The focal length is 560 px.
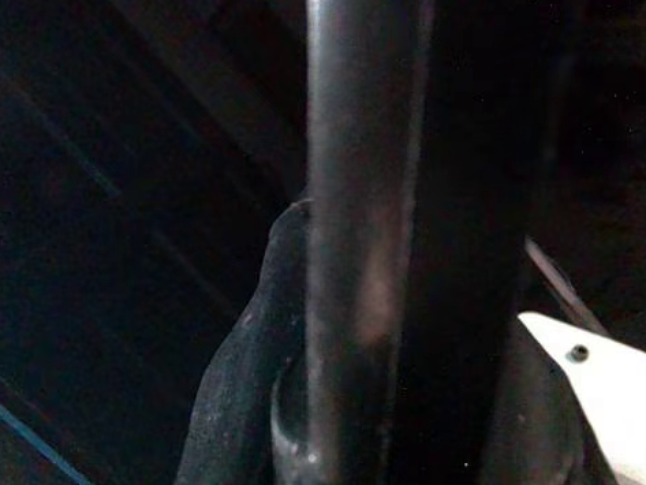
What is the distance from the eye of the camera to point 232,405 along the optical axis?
2.43 inches

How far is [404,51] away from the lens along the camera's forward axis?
0.159ft

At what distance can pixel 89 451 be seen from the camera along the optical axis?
2.375 ft

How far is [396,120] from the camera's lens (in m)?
0.05

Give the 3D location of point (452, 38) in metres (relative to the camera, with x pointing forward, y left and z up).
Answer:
(0.048, -0.011, 0.018)

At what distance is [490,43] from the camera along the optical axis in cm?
4.8

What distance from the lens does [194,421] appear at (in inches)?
2.50

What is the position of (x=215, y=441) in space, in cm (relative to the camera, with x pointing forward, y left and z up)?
(6.0, 1.1, -2.1)

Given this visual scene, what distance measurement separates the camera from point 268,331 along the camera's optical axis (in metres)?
0.07

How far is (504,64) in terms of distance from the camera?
0.159 feet

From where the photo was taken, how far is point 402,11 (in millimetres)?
48
